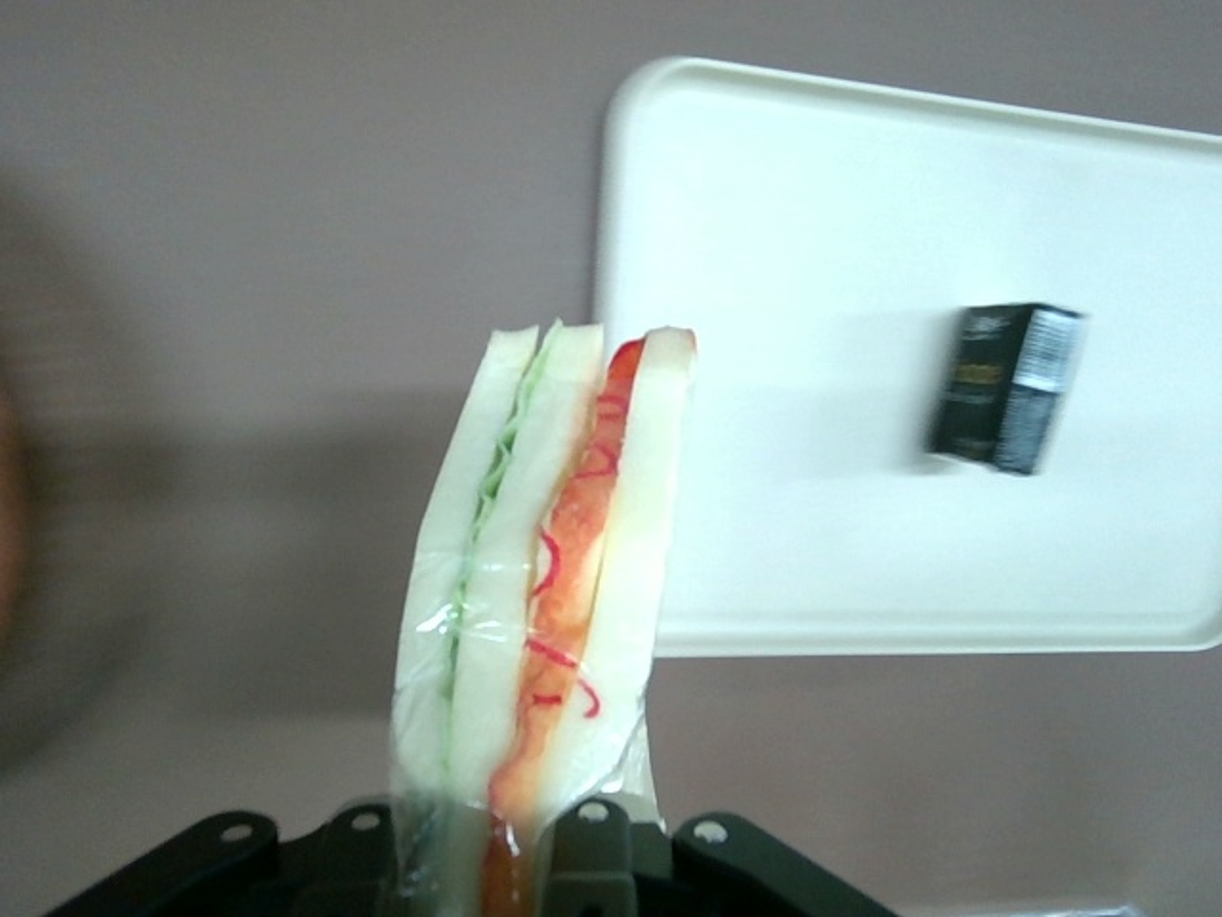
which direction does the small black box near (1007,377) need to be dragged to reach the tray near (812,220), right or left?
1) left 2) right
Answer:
1
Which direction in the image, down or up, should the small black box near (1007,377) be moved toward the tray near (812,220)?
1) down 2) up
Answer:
2
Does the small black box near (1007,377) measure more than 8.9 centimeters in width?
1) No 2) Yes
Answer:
1
